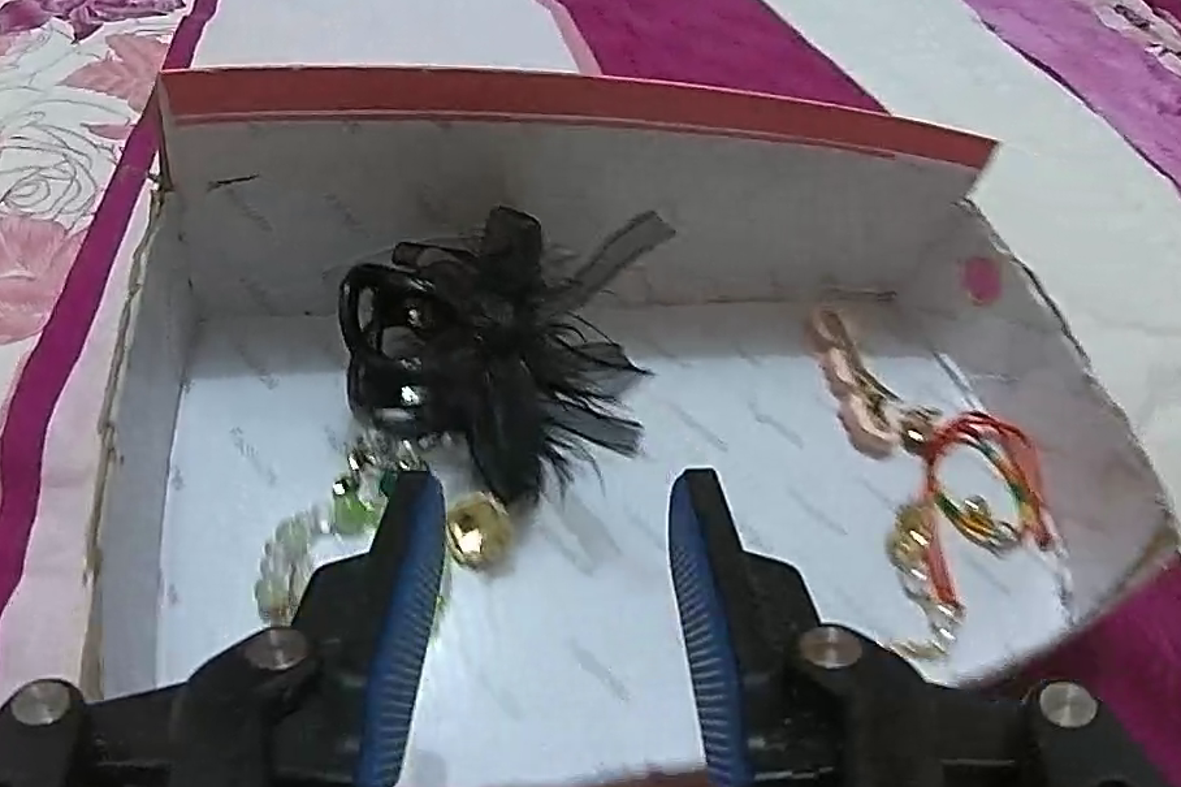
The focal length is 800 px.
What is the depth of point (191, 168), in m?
0.201
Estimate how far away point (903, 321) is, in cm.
29.6
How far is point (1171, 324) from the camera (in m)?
0.319
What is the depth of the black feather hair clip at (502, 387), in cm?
22.1
